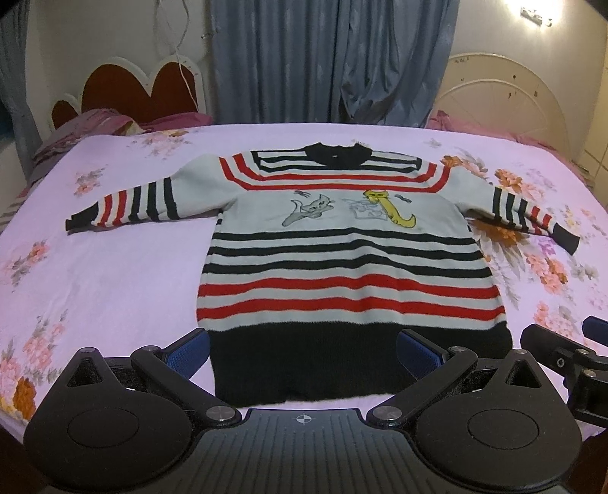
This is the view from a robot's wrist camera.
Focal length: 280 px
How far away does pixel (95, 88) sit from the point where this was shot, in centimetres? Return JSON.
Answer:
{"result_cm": 131.8}
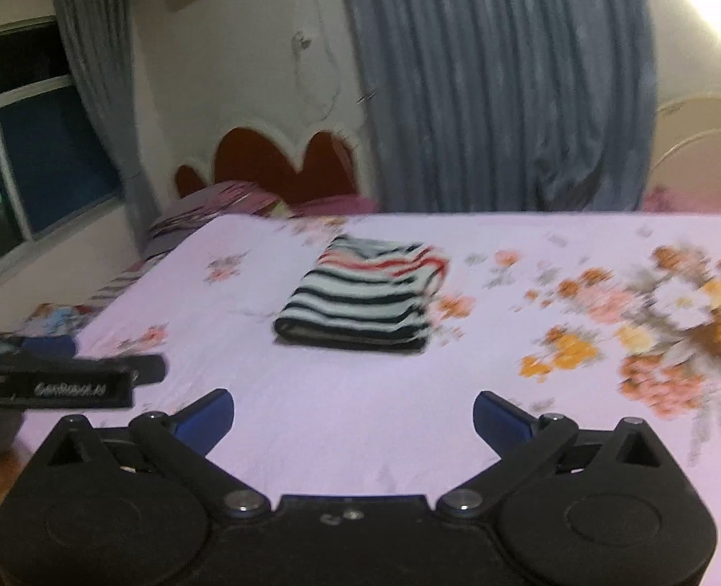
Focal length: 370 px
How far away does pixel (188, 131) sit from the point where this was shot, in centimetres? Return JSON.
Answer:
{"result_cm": 215.0}
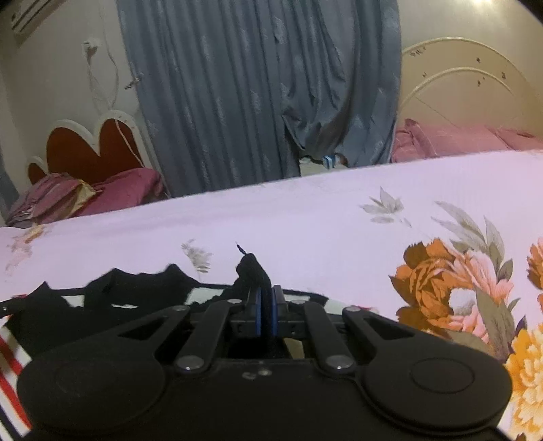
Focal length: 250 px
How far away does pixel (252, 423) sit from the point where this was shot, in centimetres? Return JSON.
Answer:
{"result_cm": 3.8}
